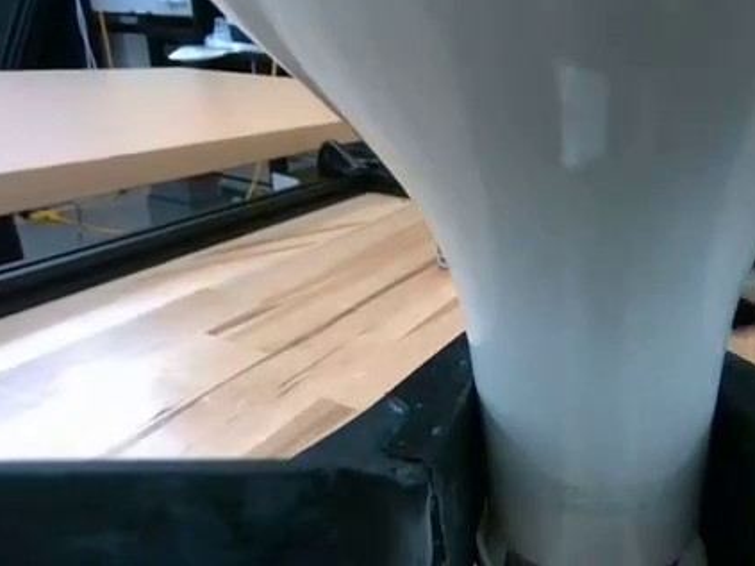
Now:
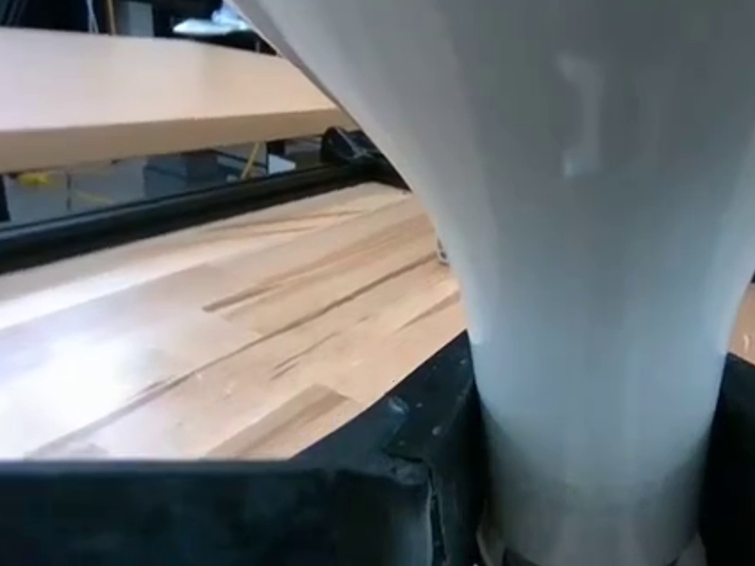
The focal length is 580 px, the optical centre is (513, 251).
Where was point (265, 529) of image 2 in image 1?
on the gripper
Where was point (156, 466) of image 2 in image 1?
on the gripper
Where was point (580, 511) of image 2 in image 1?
moved
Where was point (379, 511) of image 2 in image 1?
on the gripper
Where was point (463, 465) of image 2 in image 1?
on the gripper
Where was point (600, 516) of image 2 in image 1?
moved
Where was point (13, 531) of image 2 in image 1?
on the gripper
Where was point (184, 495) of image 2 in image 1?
on the gripper
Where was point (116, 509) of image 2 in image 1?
on the gripper
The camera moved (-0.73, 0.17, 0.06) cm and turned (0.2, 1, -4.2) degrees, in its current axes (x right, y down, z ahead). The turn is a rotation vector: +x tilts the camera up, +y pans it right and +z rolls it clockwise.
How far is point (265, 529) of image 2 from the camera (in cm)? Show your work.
Same point in image 1: it moves with the camera, so can't triangulate
Depth by eye ≈ 3.6 cm
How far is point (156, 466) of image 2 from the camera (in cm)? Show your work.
Same point in image 1: it moves with the camera, so can't triangulate
Depth by eye ≈ 3.7 cm
